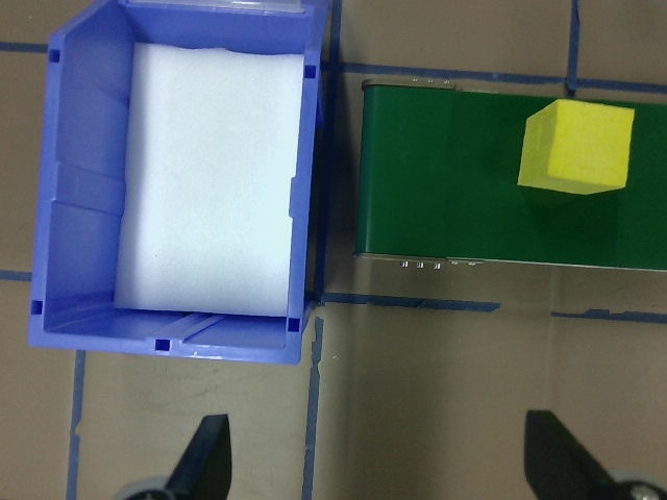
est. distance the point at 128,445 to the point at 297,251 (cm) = 30.0
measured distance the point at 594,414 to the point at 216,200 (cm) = 43.0
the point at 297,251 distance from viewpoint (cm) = 36.1
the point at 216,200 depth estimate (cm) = 45.9
